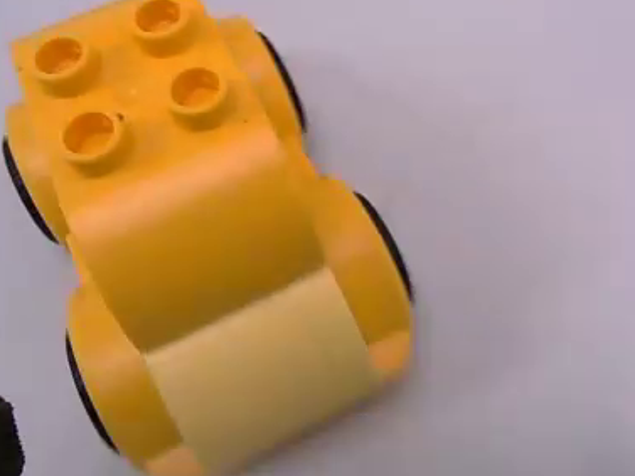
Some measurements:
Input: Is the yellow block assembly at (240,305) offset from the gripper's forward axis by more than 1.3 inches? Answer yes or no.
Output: no
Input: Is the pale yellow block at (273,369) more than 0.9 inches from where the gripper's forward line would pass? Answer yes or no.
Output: no
